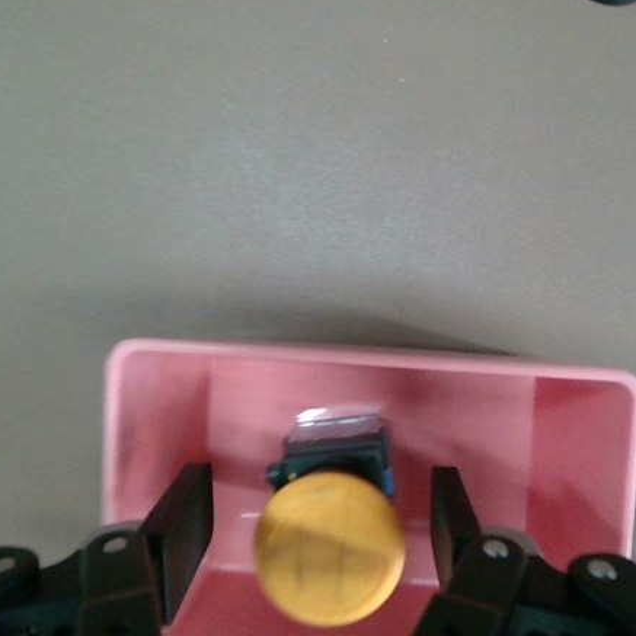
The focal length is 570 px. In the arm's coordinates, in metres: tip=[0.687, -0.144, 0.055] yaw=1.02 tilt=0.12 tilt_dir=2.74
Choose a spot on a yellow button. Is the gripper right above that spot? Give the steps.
Yellow button: at (331, 545)
Spot straight below the gripper: (324, 493)
Error right in the picture ≈ 0.003 m
Error up in the picture ≈ -0.004 m
Picture right, in the arm's axes = (cos(yaw), sin(yaw)) = (cos(1.02), sin(1.02)) = (0.523, 0.852)
Picture up, in the arm's axes = (-sin(yaw), cos(yaw)) = (-0.852, 0.523)
Move = error right · picture right + error up · picture up = 0.003 · (0.523, 0.852) + (-0.004) · (-0.852, 0.523) = (0.005, 0.000) m
New position = tip + move = (0.687, -0.144) + (0.005, 0.000) = (0.692, -0.144) m
Length of the move = √(0.005² + 0.000²) = 0.005 m
Lined up (within 0.02 m)? 0.005 < 0.02, so yes
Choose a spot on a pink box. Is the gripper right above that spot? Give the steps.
Pink box: at (543, 438)
Spot straight below the gripper: (324, 493)
Error right in the picture ≈ 0.078 m
Error up in the picture ≈ 0.002 m
Picture right, in the arm's axes = (cos(yaw), sin(yaw)) = (cos(1.02), sin(1.02)) = (0.523, 0.852)
Picture up, in the arm's axes = (-sin(yaw), cos(yaw)) = (-0.852, 0.523)
Move = error right · picture right + error up · picture up = 0.078 · (0.523, 0.852) + 0.002 · (-0.852, 0.523) = (0.039, 0.068) m
New position = tip + move = (0.687, -0.144) + (0.039, 0.068) = (0.726, -0.076) m
Length of the move = √(0.039² + 0.068²) = 0.078 m
Lined up (within 0.02 m)? 0.078 ≥ 0.02, so no
